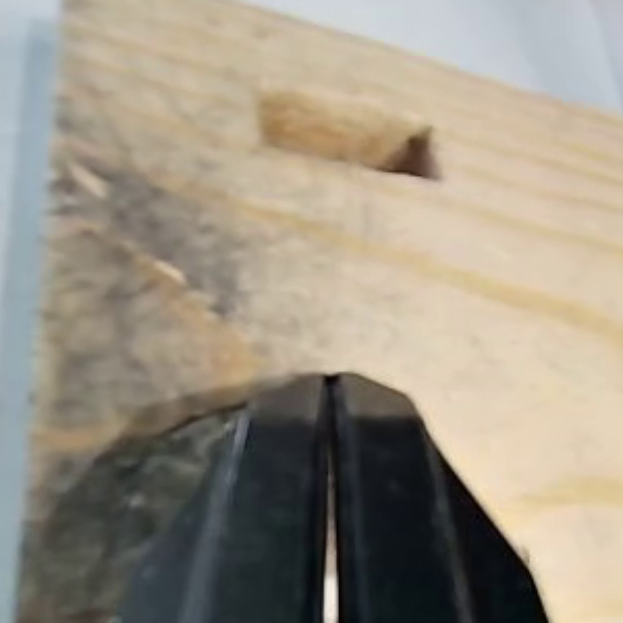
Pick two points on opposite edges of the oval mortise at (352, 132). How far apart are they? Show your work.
Actual size ≈ 3.8 cm
Edges: (258, 112), (432, 149)
Size in pixels = √((432 - 258)² + (149 - 112)²) = 178 px
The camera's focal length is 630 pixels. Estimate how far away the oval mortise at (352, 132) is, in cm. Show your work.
Depth = focal length · actual size / size in pixels = 630 · 3.8 / 178 = 13.4 cm
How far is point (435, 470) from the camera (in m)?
0.07
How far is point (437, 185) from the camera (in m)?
0.13
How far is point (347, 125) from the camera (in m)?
0.13
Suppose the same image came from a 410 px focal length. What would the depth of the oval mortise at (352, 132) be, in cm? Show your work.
Depth = focal length · actual size / size in pixels = 410 · 3.8 / 178 = 8.8 cm
